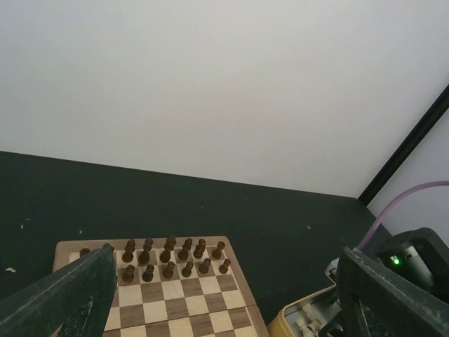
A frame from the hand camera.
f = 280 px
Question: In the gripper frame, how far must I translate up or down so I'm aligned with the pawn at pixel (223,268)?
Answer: Down 276 mm.

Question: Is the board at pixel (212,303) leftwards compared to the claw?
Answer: Yes.

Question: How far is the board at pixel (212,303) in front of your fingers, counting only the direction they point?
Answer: About 213 mm.

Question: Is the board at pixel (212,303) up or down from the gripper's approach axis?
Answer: Down.

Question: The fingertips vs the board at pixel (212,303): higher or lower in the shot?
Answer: Higher.

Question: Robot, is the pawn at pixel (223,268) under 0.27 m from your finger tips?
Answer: No.

